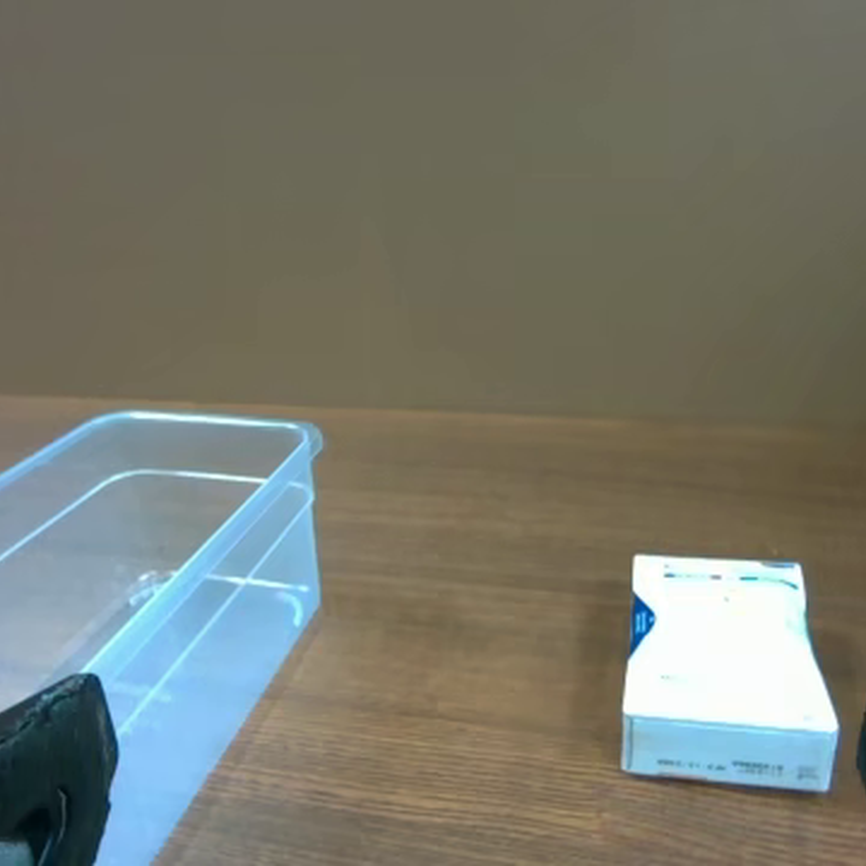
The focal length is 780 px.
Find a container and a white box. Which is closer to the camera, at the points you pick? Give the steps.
Container: at (116, 566), depth ~ 40.8 cm
White box: at (725, 698), depth ~ 30.0 cm
Compare the depths: 30.0 < 40.8
Closer to the camera: white box
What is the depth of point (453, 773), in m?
0.317
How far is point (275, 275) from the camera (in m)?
0.609
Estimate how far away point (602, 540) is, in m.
0.468
